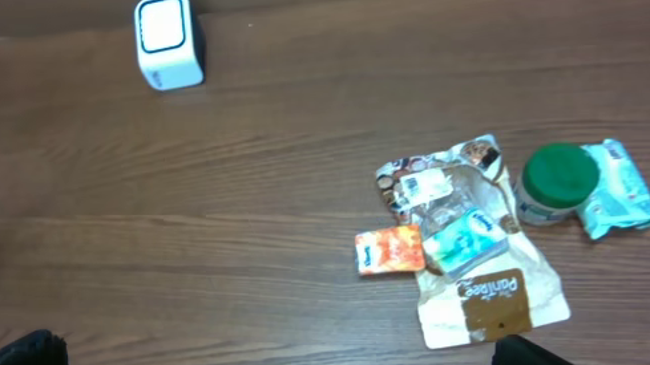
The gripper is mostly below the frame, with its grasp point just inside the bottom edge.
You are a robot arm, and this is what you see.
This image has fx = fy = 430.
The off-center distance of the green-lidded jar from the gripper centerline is 270 mm right.
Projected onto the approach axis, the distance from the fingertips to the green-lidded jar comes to 328 mm.
